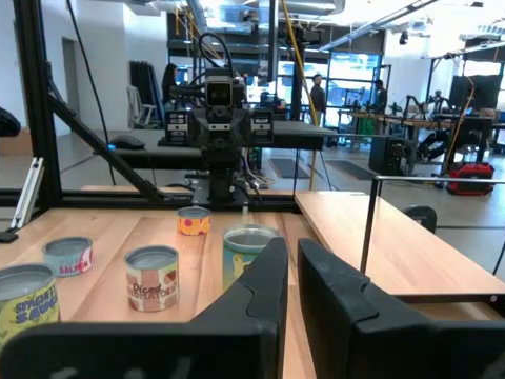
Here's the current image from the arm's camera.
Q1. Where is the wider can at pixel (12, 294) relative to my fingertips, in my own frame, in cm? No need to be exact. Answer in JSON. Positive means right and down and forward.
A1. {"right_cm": -23, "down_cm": 13, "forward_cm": 15}

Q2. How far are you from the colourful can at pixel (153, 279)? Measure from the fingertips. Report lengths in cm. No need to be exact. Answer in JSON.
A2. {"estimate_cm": 33}

